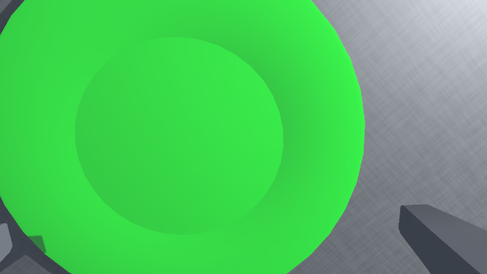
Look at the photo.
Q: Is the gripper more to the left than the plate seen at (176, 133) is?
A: no
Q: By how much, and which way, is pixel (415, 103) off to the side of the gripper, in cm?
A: Roughly 12.7 centimetres to the right for pixel (415, 103).
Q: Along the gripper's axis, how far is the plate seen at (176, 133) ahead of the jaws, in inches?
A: It's 5.1 inches.
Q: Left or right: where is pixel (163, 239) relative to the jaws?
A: The answer is left.
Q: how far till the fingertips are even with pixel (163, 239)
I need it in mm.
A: Still 128 millimetres.
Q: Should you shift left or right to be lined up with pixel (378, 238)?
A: From what I can see, right.
